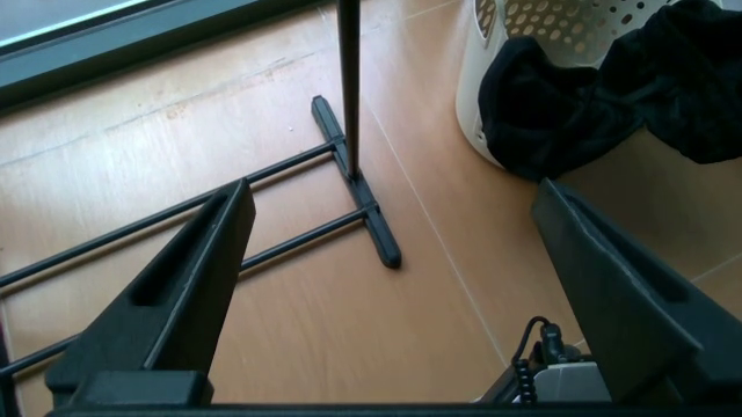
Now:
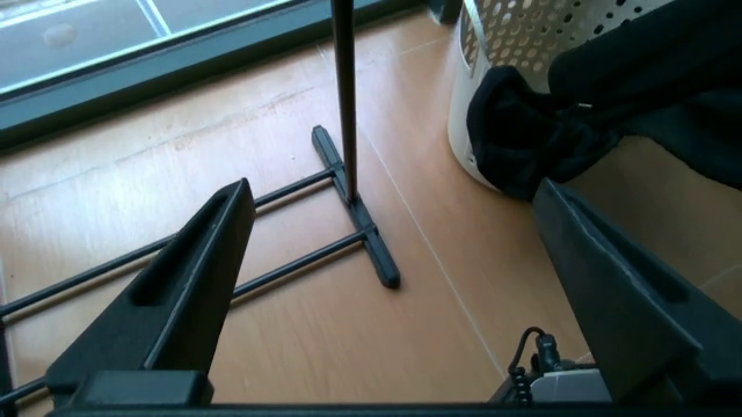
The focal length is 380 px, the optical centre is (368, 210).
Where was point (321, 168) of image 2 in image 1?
[321, 141]
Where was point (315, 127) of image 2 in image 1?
[315, 98]
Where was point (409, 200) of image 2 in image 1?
[413, 177]
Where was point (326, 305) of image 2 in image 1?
[325, 283]
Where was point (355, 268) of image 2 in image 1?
[355, 246]
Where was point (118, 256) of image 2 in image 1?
[111, 230]
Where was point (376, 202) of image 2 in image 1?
[377, 175]
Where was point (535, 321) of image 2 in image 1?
[538, 306]
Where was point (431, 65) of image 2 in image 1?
[440, 30]
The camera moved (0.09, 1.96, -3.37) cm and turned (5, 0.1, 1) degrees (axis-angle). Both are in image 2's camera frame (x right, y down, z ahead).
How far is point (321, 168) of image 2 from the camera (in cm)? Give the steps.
In image 1: (321, 141)
Lens distortion: small
With the camera's turn undone = (321, 141) rotated by (-5, -0.1, -1) degrees = (320, 176)
Parallax in y = 176 - 168 = 8 px, too small to triangulate
Depth by eye ~ 85.3 cm
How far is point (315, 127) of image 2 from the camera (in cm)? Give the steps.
In image 1: (315, 98)
Lens distortion: small
With the camera's turn undone = (315, 98) rotated by (-5, -0.1, -1) degrees = (314, 134)
Parallax in y = 134 - 127 = 7 px, too small to triangulate
Depth by eye ~ 85.5 cm
